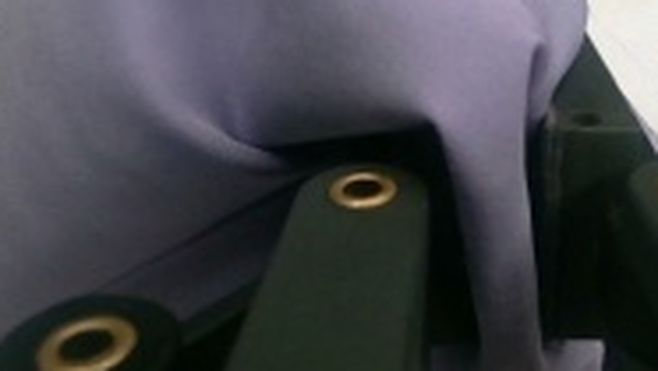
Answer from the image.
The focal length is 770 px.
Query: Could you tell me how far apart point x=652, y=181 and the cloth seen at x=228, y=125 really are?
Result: Approximately 4.8 centimetres.
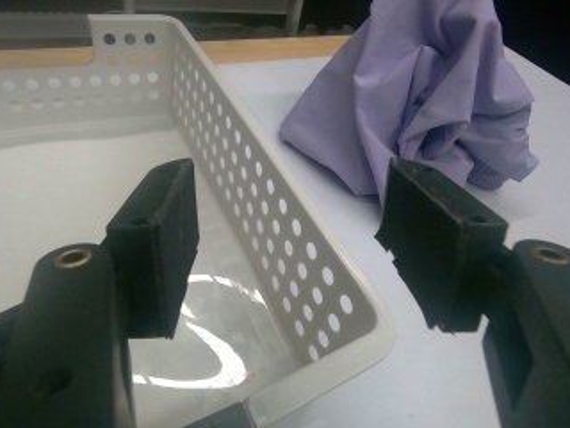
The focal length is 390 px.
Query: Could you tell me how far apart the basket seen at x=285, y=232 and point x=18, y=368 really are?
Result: Approximately 15.4 centimetres.
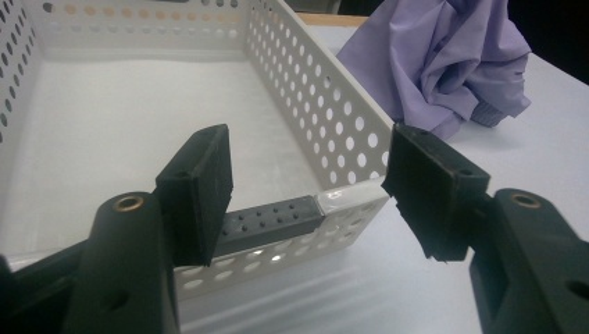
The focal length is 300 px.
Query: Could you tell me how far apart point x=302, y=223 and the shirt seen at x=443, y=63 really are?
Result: Approximately 25.2 centimetres.
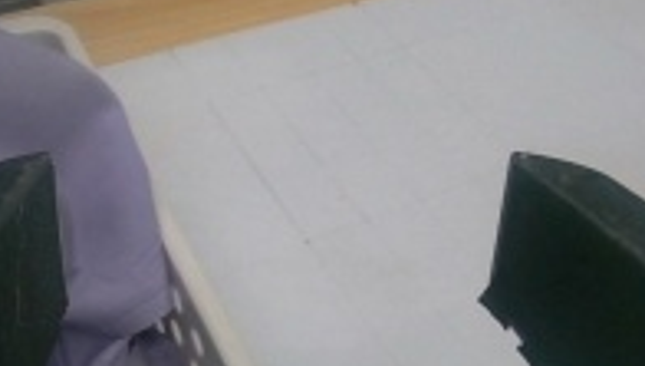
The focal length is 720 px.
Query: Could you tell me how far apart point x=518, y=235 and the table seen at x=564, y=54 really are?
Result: Approximately 34.7 centimetres.
